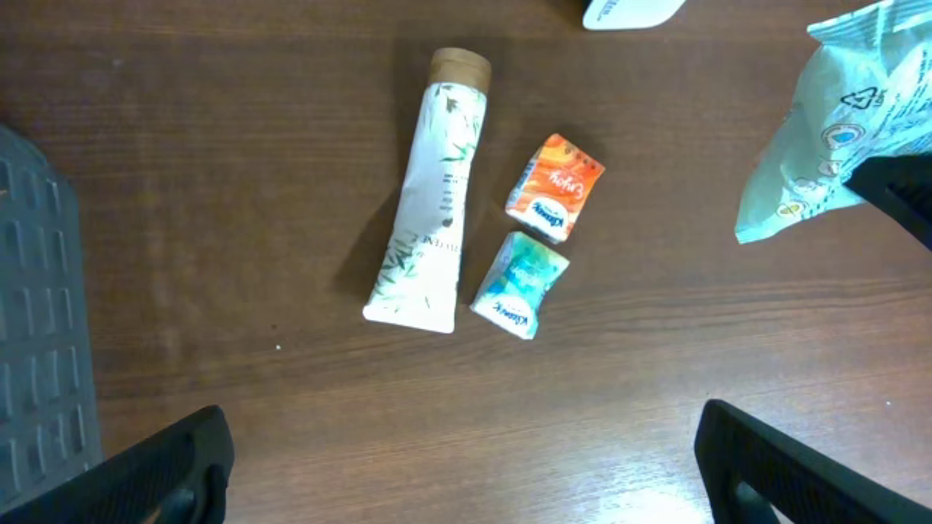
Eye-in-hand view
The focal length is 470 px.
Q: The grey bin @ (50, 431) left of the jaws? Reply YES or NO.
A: YES
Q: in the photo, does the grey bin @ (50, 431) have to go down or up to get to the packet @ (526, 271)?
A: up
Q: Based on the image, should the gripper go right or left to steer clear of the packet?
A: left
